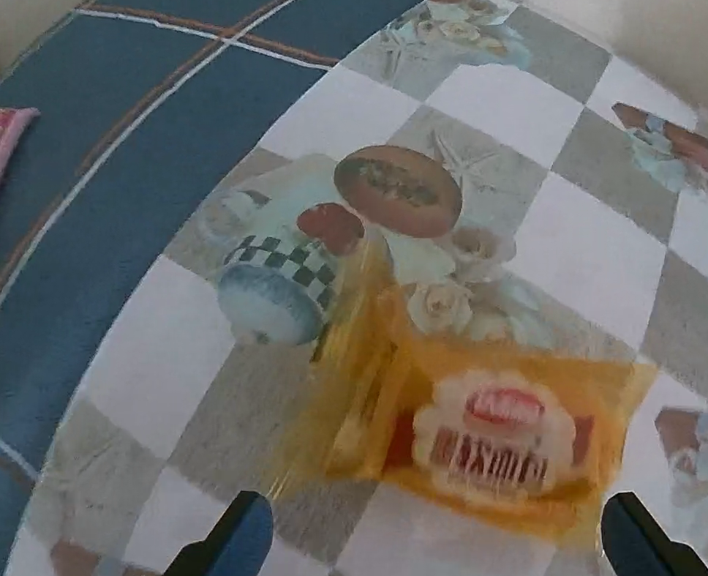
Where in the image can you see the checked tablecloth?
(582, 222)

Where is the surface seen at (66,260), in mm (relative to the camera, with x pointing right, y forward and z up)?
(-128, 171, 18)

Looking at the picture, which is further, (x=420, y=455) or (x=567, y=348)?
(x=567, y=348)

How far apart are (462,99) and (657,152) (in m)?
0.110

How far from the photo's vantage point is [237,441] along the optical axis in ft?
0.459

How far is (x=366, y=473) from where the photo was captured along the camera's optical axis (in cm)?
10.2

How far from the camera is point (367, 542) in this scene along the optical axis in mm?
126

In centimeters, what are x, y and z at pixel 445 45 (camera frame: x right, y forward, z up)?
(4.3, 22.1, 13.7)

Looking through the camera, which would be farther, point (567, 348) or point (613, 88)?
point (613, 88)

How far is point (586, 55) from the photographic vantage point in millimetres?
226

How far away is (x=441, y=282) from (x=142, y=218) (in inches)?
5.01

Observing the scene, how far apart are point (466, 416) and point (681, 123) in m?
0.245

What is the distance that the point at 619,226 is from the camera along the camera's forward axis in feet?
0.576

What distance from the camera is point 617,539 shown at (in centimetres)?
7.8

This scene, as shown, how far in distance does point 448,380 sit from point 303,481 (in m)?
0.066

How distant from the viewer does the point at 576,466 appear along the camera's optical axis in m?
0.098

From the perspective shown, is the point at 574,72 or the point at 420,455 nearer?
the point at 420,455

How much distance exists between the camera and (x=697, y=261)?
0.170 meters
